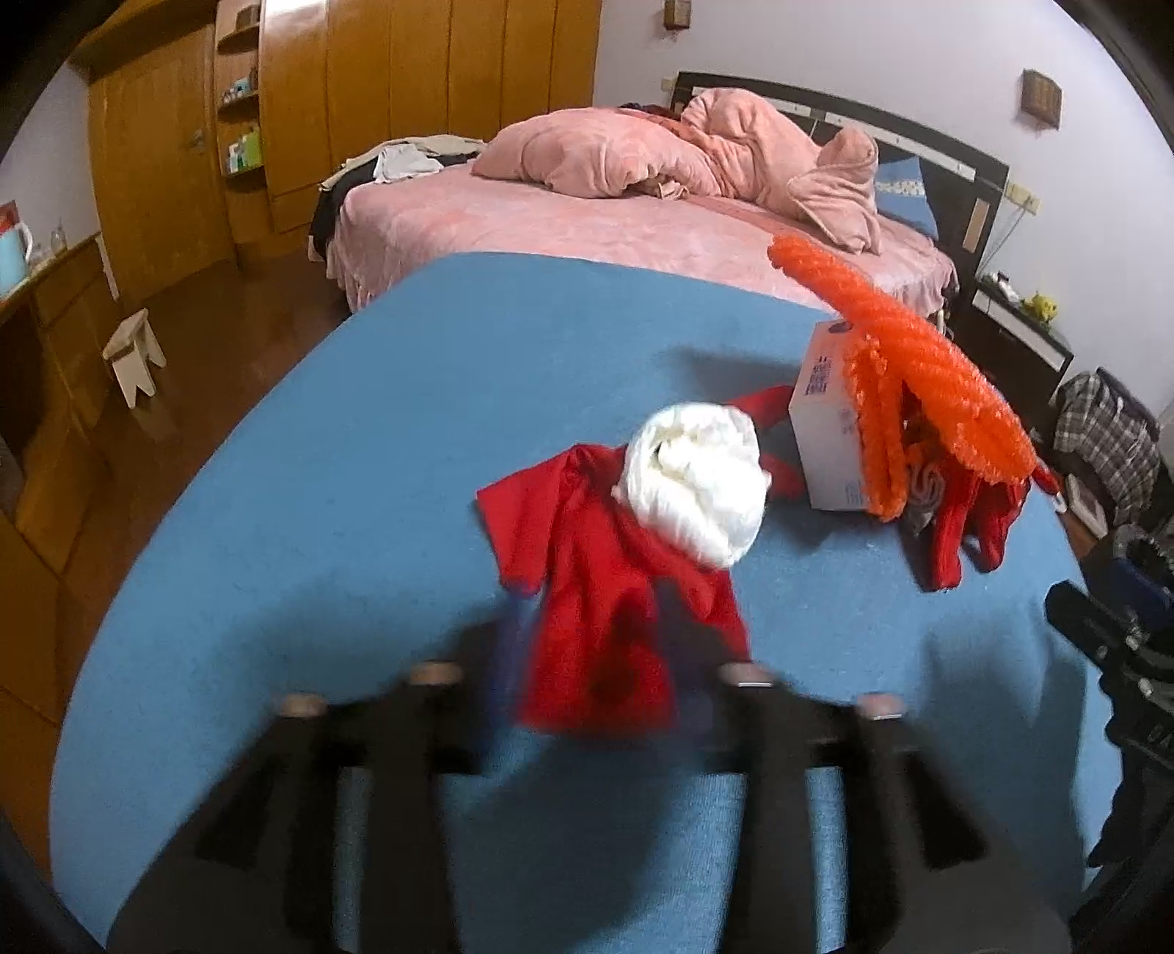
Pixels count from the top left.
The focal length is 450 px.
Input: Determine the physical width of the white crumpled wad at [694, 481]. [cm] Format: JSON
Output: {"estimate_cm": 5.2}
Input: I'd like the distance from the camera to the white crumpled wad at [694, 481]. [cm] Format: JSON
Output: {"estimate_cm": 14.6}
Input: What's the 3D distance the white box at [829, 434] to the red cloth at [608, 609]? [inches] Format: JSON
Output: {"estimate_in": 4.4}
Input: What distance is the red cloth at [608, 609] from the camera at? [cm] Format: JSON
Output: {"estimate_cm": 14.3}
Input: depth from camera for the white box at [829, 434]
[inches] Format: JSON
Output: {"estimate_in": 6.4}
